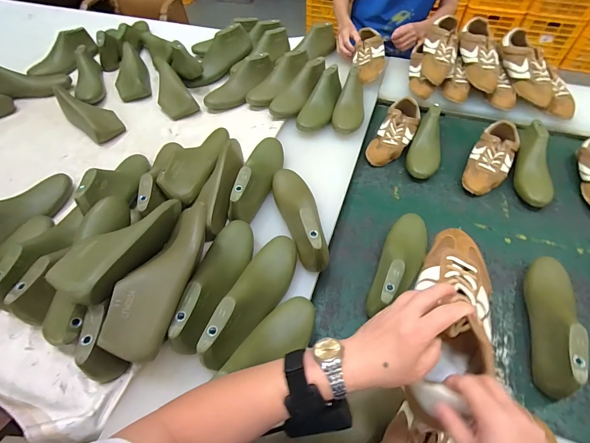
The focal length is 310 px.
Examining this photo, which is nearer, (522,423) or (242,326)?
(522,423)

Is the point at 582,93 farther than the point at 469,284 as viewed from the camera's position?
Yes

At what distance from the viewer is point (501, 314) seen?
63.3 centimetres

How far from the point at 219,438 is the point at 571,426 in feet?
1.977

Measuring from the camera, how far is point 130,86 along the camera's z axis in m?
1.009

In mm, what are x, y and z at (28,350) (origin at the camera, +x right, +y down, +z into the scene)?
(-470, 228, 563)

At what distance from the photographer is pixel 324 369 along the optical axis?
0.988ft

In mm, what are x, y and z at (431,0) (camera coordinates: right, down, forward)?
(514, -831, 1163)

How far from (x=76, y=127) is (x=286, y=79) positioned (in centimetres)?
63.7

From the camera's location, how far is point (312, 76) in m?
0.971

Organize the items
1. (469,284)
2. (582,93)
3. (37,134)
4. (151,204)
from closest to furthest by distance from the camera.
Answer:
1. (469,284)
2. (151,204)
3. (37,134)
4. (582,93)

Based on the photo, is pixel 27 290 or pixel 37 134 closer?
pixel 27 290

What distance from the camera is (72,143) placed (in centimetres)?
89.3

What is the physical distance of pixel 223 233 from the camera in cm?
66.3

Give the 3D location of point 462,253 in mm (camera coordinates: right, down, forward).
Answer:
(238, 45, 440)

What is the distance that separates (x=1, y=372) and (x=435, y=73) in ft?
4.133

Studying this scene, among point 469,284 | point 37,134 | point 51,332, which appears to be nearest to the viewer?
point 469,284

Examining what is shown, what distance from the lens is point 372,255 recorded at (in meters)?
0.731

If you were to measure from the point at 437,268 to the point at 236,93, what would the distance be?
2.817 ft

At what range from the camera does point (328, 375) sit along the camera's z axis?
11.77 inches

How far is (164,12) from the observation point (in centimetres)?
183.2

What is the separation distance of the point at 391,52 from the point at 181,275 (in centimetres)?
127.3

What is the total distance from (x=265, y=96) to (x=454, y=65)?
0.624 m
